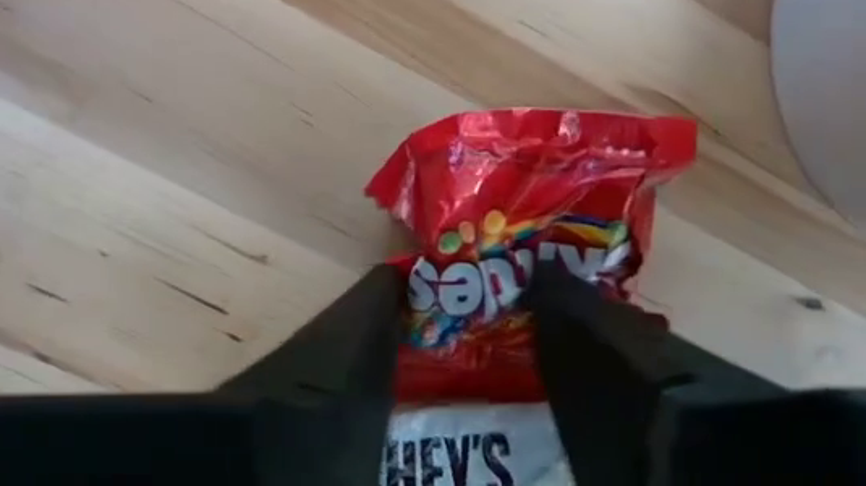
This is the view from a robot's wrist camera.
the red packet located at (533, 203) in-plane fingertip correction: Right 1.0 cm and up 2.0 cm.
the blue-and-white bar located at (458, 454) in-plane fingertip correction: Left 0.3 cm and down 2.7 cm.
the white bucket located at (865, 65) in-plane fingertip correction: Right 6.9 cm and up 4.5 cm.
